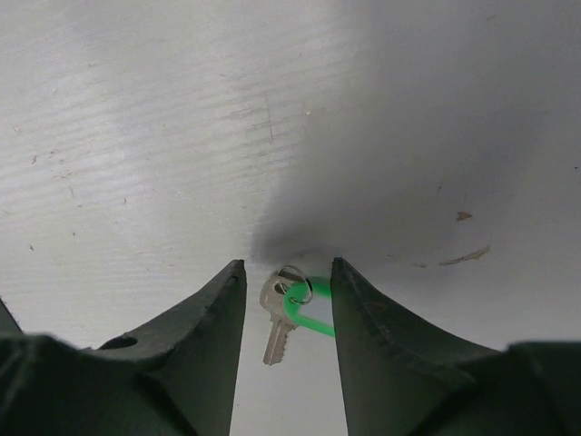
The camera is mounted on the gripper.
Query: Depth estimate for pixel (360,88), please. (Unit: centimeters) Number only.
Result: 12.1
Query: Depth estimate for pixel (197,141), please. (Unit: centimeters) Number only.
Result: 14.2
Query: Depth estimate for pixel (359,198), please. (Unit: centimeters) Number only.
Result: 13.7
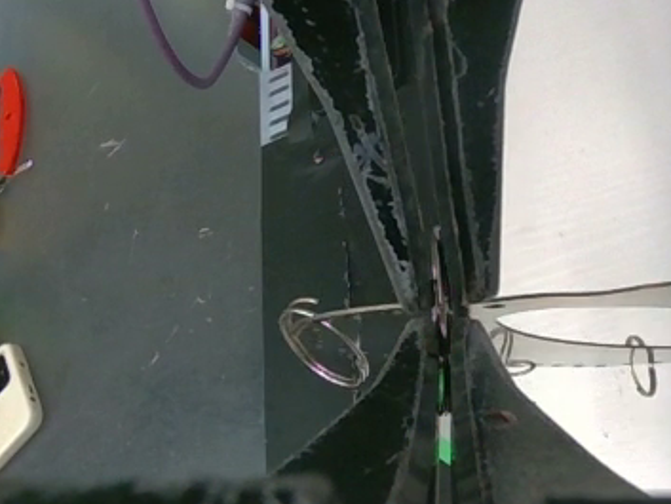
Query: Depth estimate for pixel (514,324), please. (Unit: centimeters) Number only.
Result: 41.6
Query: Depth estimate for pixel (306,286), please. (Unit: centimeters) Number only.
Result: 50.6
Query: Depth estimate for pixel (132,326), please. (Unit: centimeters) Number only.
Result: 59.5
